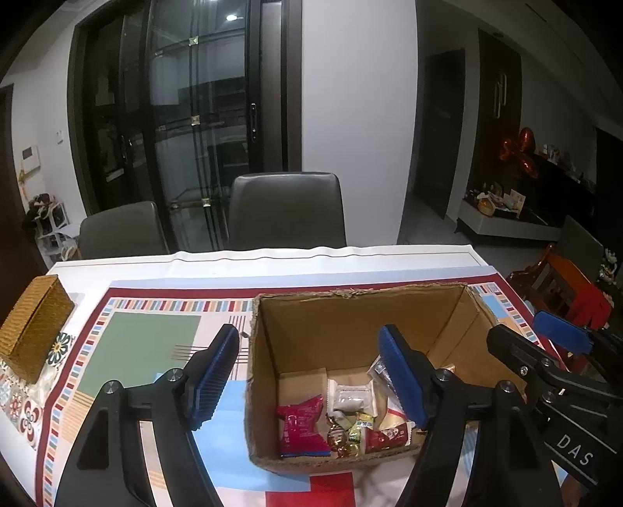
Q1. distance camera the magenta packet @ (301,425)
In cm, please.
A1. 20.7 centimetres

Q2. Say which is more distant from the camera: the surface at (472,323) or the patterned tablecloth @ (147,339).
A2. The patterned tablecloth @ (147,339)

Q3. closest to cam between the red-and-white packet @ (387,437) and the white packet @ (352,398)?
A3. The red-and-white packet

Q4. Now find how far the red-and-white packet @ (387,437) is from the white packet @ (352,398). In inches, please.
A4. 2.5 inches

